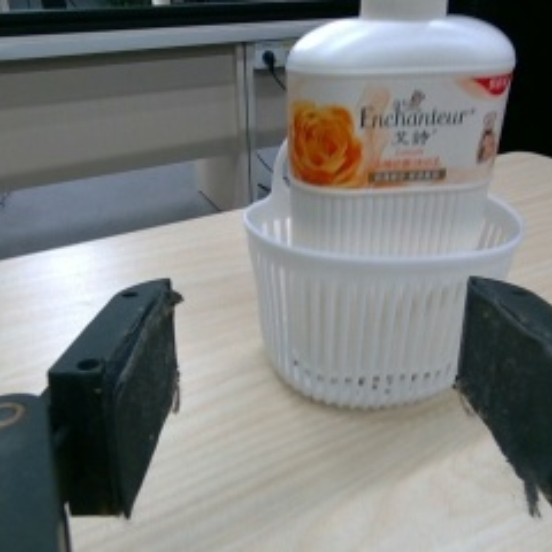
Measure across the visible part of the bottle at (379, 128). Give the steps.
Physical size ≈ 9.4 cm
Endpoints: (288, 128), (500, 128)
Size in the image = 500 - 288 = 212 px
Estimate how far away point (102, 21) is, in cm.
95.2
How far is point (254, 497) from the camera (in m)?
0.224
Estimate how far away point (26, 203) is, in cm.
230.6
